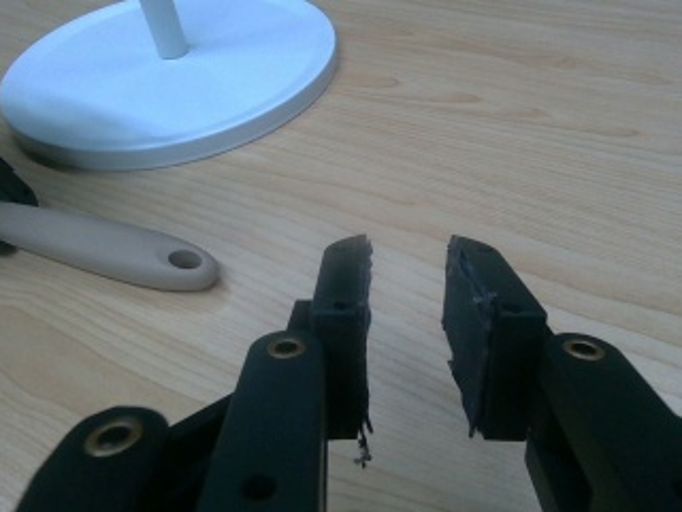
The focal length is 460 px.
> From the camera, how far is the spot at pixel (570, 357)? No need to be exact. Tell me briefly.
68 mm.
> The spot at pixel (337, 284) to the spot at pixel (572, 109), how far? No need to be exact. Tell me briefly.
I'd say 224 mm.
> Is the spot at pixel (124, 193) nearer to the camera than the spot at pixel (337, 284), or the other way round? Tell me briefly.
The spot at pixel (337, 284) is the nearer one.
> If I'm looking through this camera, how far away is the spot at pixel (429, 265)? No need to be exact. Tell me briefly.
Depth: 188 mm.
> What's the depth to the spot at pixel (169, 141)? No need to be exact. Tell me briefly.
Approximately 238 mm.
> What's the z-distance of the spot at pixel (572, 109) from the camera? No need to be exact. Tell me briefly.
Depth: 248 mm.
